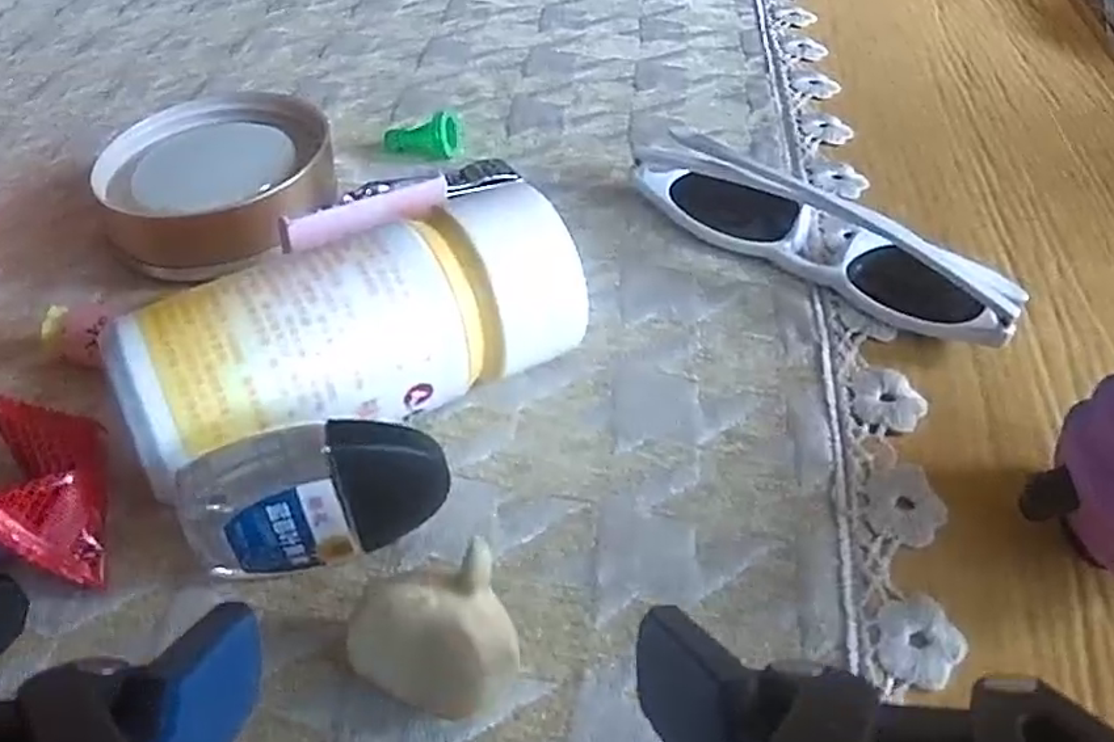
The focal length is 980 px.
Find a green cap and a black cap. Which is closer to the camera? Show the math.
Green cap: pixel (424, 139), depth: about 31.8 cm
Black cap: pixel (390, 485), depth: about 18.8 cm
Comparison: 18.8 < 31.8
Closer to the camera: black cap
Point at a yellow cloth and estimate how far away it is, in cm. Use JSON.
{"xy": [1068, 185], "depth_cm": 30.2}
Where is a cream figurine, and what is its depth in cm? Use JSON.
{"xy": [438, 636], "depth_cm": 16.4}
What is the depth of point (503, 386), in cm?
24.3
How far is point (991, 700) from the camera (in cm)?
8.0
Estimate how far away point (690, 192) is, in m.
0.290
